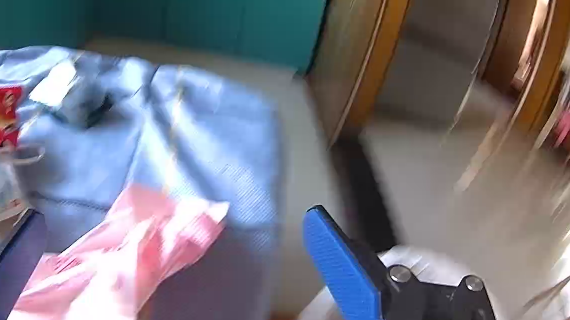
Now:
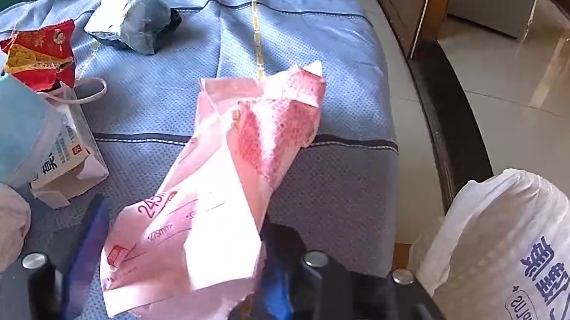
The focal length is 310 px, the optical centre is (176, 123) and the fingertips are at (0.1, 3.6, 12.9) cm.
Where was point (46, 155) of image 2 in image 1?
out of view
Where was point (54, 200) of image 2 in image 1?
out of view
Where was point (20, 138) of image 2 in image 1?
out of view
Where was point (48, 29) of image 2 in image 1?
[1, 91]
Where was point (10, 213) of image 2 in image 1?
out of view
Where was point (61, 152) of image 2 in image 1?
[2, 202]
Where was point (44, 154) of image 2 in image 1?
out of view
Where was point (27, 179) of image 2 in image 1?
out of view
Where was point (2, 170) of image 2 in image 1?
out of view
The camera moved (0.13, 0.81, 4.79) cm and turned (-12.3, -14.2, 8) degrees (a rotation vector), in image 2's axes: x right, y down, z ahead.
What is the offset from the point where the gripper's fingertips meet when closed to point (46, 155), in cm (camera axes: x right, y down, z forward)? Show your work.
Match in image 1: out of view, so can't triangulate
Depth ≈ 16.2 cm
Right of the camera ≈ -7.3 cm
Down from the camera ≈ 1.8 cm
Offset = (right, down, depth) − fingertips = (-7.3, 1.8, 16.2) − (0.1, 3.6, 12.9) = (-7.4, -1.8, 3.3) cm
Would closing now pinch that exact spot? no
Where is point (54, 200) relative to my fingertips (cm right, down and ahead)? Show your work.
Match in image 1: out of view, so can't triangulate
Depth ≈ 16.6 cm
Right of the camera ≈ -7.1 cm
Down from the camera ≈ 4.4 cm
Offset = (right, down, depth) − fingertips = (-7.1, 4.4, 16.6) − (0.1, 3.6, 12.9) = (-7.2, 0.8, 3.7) cm
Would closing now pinch that exact spot? no
